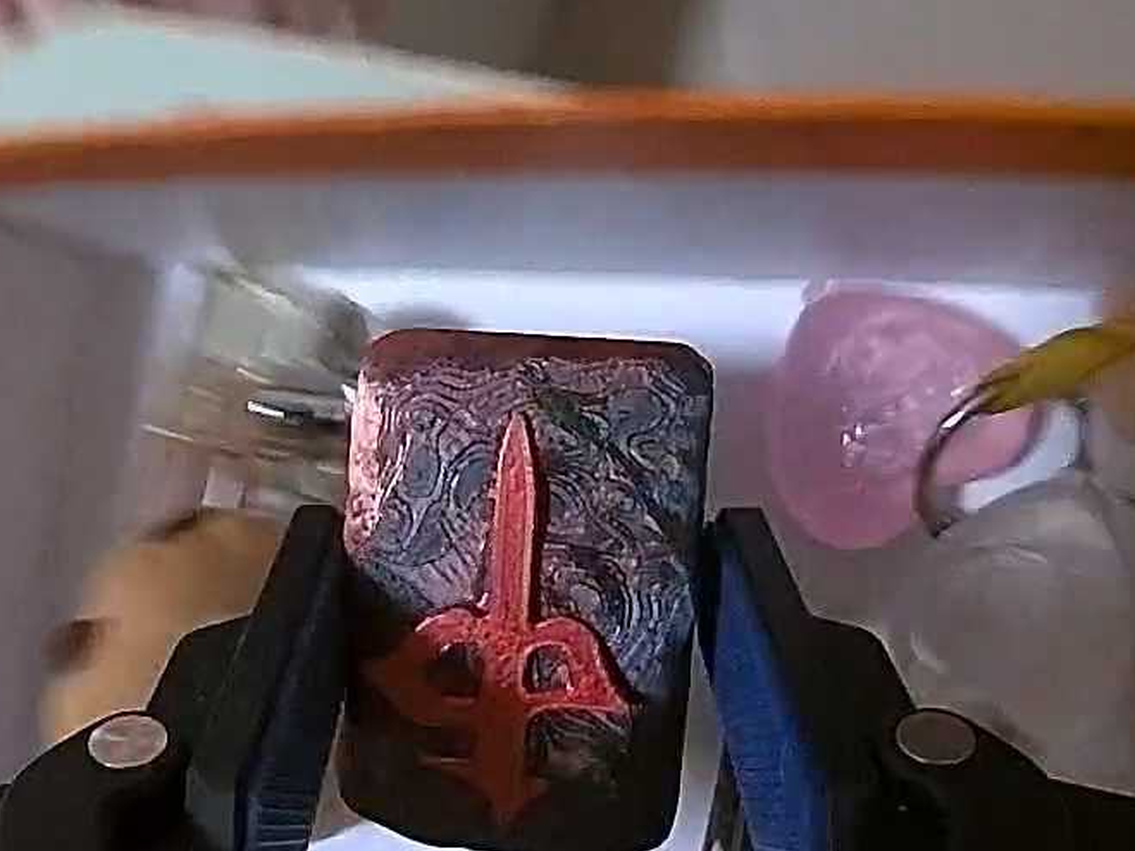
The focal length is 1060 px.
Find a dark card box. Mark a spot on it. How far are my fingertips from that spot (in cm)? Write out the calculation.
Where the fingertips would meet: pixel (526, 566), depth: about 12.9 cm
Dark card box: pixel (527, 481), depth: about 10.0 cm
Forward = object depth - fingertip depth = 10.0 - 12.9 = -2.9 cm
Right of the fingertips: about 0.0 cm
Down from the fingertips: about -1.7 cm
Total distance = sqrt(forward^2 + right^2 + down^2) = sqrt((-2.9)^2 + 0.0^2 + (-1.7)^2) = 3.4 cm
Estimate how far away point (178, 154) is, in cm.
13.8
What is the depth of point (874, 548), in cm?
13.9
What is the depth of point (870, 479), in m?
0.139
